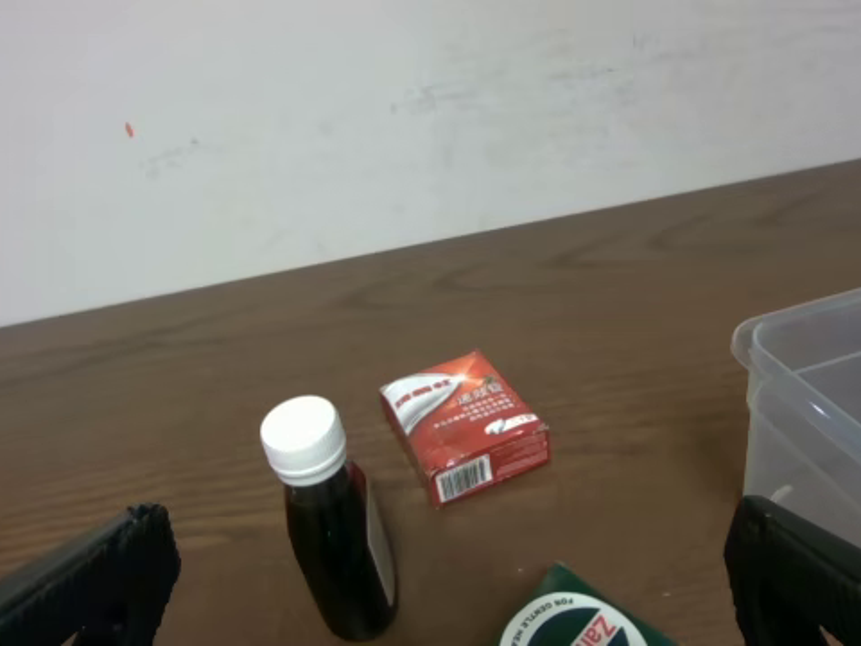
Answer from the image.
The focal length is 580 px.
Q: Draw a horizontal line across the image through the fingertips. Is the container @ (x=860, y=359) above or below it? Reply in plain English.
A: The container @ (x=860, y=359) appears above the fingertips in the image.
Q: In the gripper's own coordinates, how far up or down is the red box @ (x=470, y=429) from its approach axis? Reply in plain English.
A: The TCP, moving up or down in the tool frame to center on the red box @ (x=470, y=429), needs to go 12 centimetres down.
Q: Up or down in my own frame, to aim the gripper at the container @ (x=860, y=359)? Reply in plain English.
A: In the gripper's frame, pointing straight at the container @ (x=860, y=359) requires the gripper to move down.
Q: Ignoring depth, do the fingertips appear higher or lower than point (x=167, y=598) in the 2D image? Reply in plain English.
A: In the 2D image, the fingertips appear higher than point (x=167, y=598).
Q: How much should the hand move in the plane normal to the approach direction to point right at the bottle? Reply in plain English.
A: The offset is 4 centimetres left and 11 centimetres down.
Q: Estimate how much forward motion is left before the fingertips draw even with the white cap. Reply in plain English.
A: About 11 centimetres along the axis.
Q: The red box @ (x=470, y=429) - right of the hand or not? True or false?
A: true
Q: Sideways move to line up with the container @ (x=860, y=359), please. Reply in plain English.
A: Around 20 centimetres right.
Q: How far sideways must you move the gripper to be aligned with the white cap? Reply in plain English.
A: Should be 5 centimetres left.
